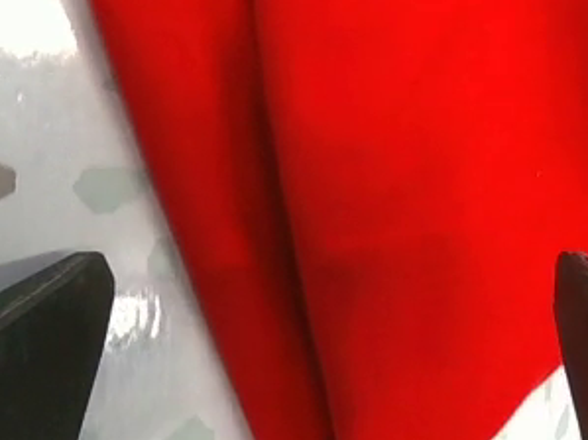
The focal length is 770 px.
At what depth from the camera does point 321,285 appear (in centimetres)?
16.9

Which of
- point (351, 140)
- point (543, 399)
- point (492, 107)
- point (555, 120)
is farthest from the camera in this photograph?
point (543, 399)

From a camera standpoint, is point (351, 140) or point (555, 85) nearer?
point (351, 140)

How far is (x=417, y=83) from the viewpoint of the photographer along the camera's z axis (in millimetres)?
180

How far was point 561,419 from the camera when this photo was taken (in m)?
0.296

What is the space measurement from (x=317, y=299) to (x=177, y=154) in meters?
0.044

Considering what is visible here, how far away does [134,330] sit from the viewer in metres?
0.167

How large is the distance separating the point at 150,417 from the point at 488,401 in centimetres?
8.8

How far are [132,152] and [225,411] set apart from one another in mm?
66

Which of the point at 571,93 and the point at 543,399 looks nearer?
the point at 571,93

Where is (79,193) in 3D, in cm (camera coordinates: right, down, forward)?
(-4.2, -0.6, 15.4)

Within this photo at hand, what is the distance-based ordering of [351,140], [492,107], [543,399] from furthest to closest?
[543,399]
[492,107]
[351,140]

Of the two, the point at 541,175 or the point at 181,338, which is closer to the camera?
the point at 181,338

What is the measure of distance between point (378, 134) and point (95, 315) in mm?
71

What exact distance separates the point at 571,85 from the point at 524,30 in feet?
0.106

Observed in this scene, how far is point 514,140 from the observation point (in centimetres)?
20.8

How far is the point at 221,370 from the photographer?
183mm

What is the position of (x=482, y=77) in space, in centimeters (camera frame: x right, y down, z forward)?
(5.0, -3.8, 19.8)

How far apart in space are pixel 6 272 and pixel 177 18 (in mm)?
57

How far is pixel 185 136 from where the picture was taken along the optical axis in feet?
0.517

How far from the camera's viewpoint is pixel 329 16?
0.161 metres

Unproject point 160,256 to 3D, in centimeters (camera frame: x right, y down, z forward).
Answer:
(-2.8, 0.7, 16.8)

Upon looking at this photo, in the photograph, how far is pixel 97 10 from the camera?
146 mm
